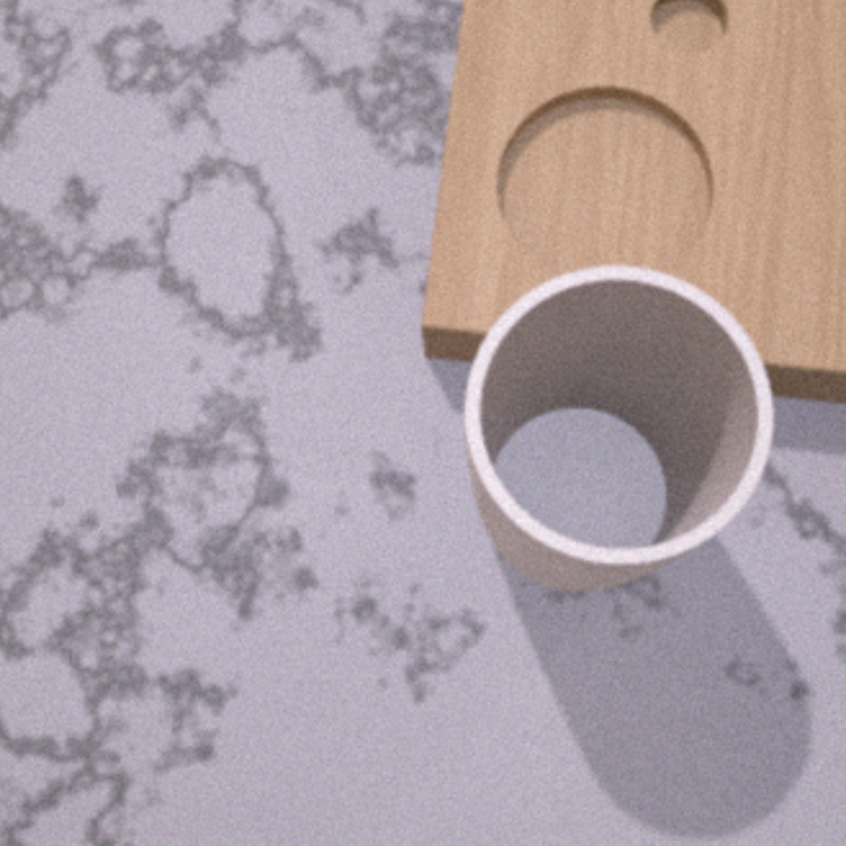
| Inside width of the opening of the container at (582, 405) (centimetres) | 5 centimeters |
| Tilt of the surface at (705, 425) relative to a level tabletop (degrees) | 88 degrees |
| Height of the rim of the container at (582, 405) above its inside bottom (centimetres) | 8 centimeters |
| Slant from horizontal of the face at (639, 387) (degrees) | 87 degrees |
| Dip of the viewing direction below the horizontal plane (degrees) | 76 degrees |
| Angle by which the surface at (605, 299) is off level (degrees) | 90 degrees |
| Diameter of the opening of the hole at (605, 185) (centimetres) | 5 centimeters |
